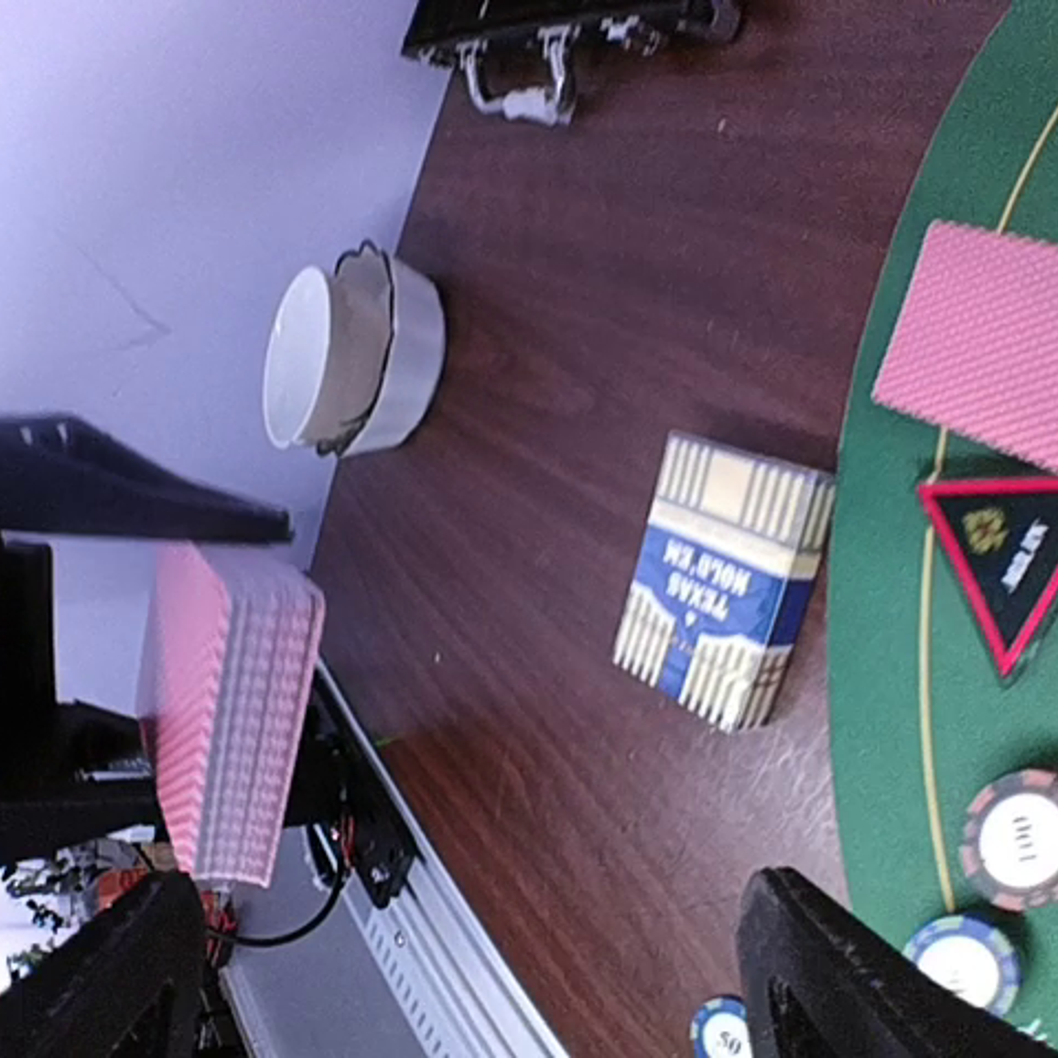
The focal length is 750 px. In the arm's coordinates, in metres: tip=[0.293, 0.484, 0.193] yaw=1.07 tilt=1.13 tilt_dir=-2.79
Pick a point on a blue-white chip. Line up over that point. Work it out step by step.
Blue-white chip: pixel (964, 953)
Going straight down, the gripper lands at: (958, 766)
Offset right in the image ≈ 0.008 m
Offset up in the image ≈ -0.056 m
Image right, in the arm's axes = (cos(yaw), sin(yaw)) = (cos(1.07), sin(1.07)) = (0.480, 0.877)
Image up, in the arm's axes = (-sin(yaw), cos(yaw)) = (-0.877, 0.480)
Move = offset right × image right + offset up × image up = 0.008 × (0.480, 0.877) + (-0.056) × (-0.877, 0.480) = (0.053, -0.020) m
New position = tip + move = (0.293, 0.484) + (0.053, -0.020) = (0.346, 0.464) m
Distance to move = √(0.053² + (-0.020)²) = 0.057 m
Lined up before the move (within 0.02 m)? 0.057 ≥ 0.02, so no
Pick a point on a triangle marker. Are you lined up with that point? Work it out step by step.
Triangle marker: pixel (1012, 534)
Going straight down, the gripper lands at: (958, 766)
Offset right in the image ≈ 0.028 m
Offset up in the image ≈ 0.064 m
Image right, in the arm's axes = (cos(yaw), sin(yaw)) = (cos(1.07), sin(1.07)) = (0.480, 0.877)
Image up, in the arm's axes = (-sin(yaw), cos(yaw)) = (-0.877, 0.480)
Move = offset right × image right + offset up × image up = 0.028 × (0.480, 0.877) + 0.064 × (-0.877, 0.480) = (-0.043, 0.055) m
New position = tip + move = (0.293, 0.484) + (-0.043, 0.055) = (0.250, 0.539) m
Distance to move = √((-0.043)² + 0.055²) = 0.070 m
Lined up (within 0.02 m)? 0.070 ≥ 0.02, so no
